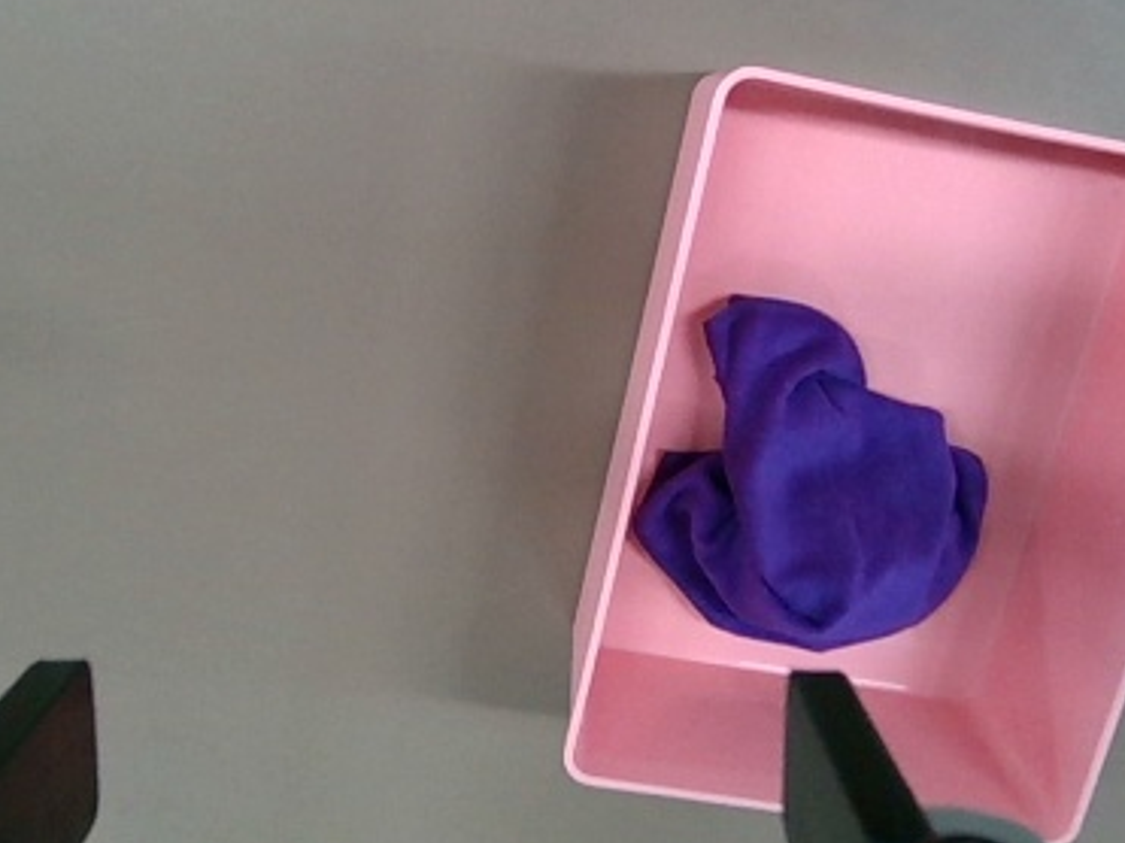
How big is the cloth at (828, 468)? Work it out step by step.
Real span ≈ 13.1 cm
Edge pixels: (765, 637), (863, 376)
Span in the image = √((863 − 765)² + (637 − 376)²) = 279 px
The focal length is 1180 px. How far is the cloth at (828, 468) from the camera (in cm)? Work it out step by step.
Distance from the camera = focal length × real span / span in the image = 1180 × 13.1 / 279 = 55.4 cm
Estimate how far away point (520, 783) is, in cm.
63.8
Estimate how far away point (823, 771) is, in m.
0.128
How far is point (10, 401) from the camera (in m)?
0.575
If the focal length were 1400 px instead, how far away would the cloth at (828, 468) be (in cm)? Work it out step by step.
Distance from the camera = focal length × real span / span in the image = 1400 × 13.1 / 279 = 65.7 cm
